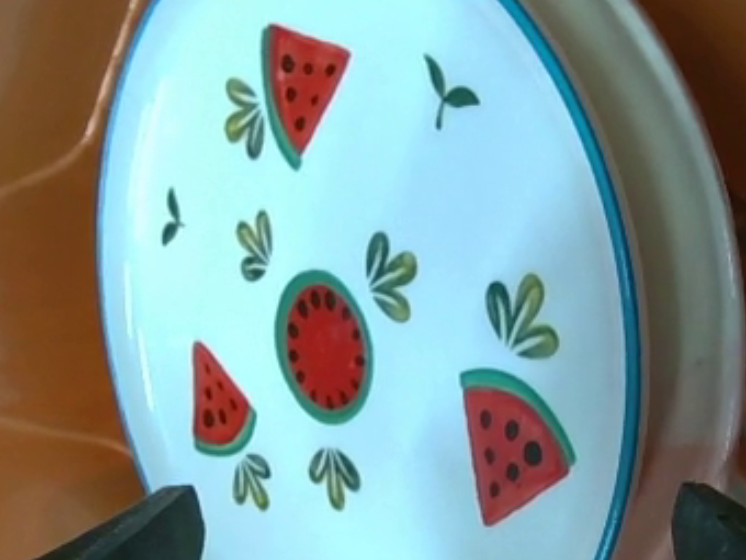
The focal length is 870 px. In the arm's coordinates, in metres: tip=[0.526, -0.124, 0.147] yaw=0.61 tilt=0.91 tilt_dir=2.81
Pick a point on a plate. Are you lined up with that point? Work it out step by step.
Plate: at (586, 12)
Spot straight below the gripper: (554, 461)
Gap right in the image ≈ 0.008 m
Gap up in the image ≈ 0.087 m
Image right, in the arm's axes = (cos(yaw), sin(yaw)) = (cos(0.61), sin(0.61)) = (0.820, 0.573)
Image up, in the arm's axes = (-sin(yaw), cos(yaw)) = (-0.573, 0.820)
Move = gap right × image right + gap up × image up = 0.008 × (0.820, 0.573) + 0.087 × (-0.573, 0.820) = (-0.043, 0.076) m
Target = tip + move = (0.526, -0.124) + (-0.043, 0.076) = (0.483, -0.048) m
Length of the move = √((-0.043)² + 0.076²) = 0.087 m
Lined up (within 0.02 m)? 0.087 ≥ 0.02, so no
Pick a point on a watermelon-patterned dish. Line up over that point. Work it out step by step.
Watermelon-patterned dish: at (371, 315)
Spot straight below the gripper: (554, 461)
Gap right in the image ≈ -0.058 m
Gap up in the image ≈ 0.027 m
Image right, in the arm's axes = (cos(yaw), sin(yaw)) = (cos(0.61), sin(0.61)) = (0.820, 0.573)
Image up, in the arm's axes = (-sin(yaw), cos(yaw)) = (-0.573, 0.820)
Move = gap right × image right + gap up × image up = -0.058 × (0.820, 0.573) + 0.027 × (-0.573, 0.820) = (-0.063, -0.011) m
Target = tip + move = (0.526, -0.124) + (-0.063, -0.011) = (0.463, -0.135) m
Length of the move = √((-0.063)² + (-0.011)²) = 0.064 m
Lined up before the move (within 0.02 m)? 0.064 ≥ 0.02, so no
